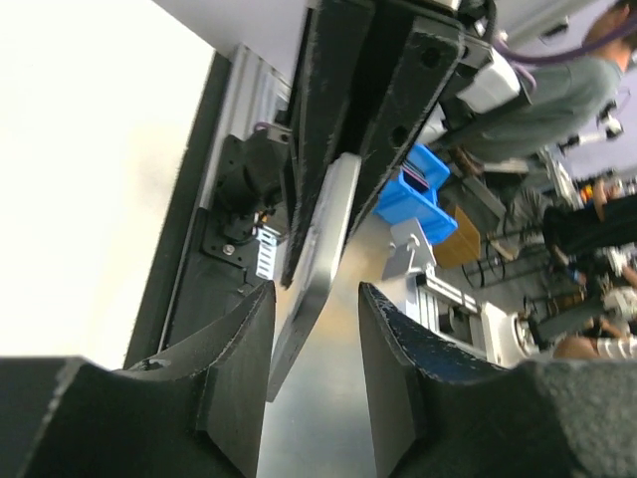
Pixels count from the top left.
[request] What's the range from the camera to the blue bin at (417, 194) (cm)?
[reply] approximately 73 cm
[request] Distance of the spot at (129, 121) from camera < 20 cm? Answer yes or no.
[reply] no
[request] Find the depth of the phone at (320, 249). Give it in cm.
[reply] approximately 14 cm
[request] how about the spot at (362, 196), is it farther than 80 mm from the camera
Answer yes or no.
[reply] yes
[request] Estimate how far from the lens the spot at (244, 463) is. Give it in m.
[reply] approximately 0.09 m
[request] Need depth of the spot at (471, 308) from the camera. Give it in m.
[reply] approximately 0.95 m
